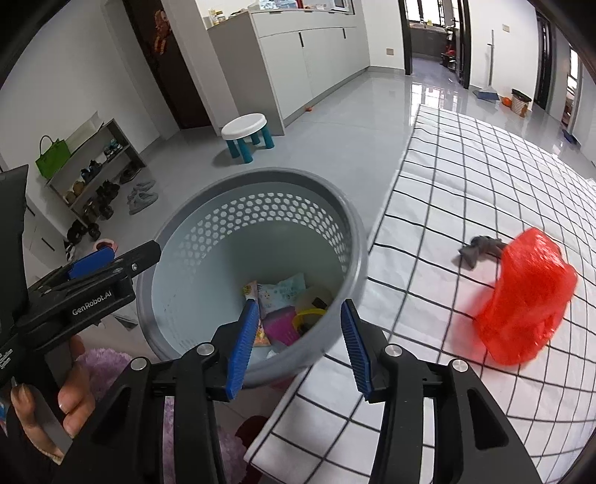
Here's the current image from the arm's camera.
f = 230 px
- What is the distance between pixel (217, 75) and the small grey scrap at (481, 250), measured point to point?
- About 158.8 centimeters.
